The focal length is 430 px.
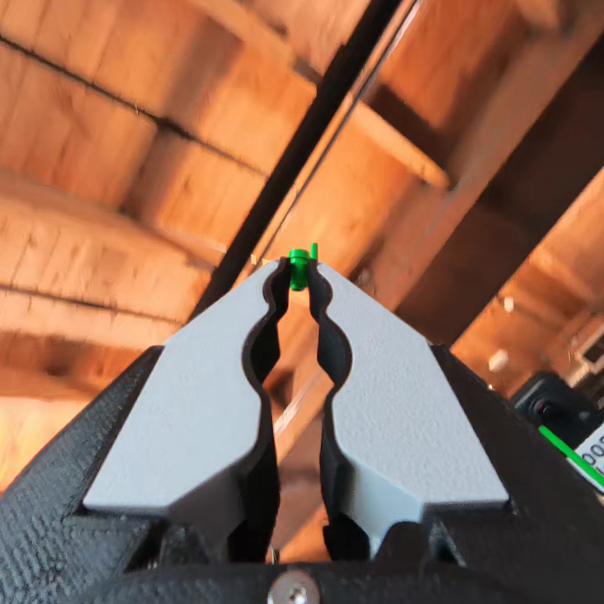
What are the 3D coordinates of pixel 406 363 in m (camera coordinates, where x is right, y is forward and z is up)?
(0.022, 0.090, -0.013)

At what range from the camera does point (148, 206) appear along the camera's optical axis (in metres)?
2.592

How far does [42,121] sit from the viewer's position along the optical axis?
6.903 ft

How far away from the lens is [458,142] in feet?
11.170

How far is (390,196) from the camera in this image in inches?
135.68

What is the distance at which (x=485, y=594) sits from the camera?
0.051m

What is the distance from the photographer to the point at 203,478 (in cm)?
6.8

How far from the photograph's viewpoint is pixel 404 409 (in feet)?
0.260

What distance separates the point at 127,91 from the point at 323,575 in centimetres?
255.8

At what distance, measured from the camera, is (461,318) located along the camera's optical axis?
314.6 cm

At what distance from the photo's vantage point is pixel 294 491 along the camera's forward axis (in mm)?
4259

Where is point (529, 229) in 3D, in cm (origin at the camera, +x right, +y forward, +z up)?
(153.0, 289.8, 48.8)

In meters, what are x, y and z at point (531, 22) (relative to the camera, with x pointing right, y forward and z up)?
(1.634, 3.049, 1.979)
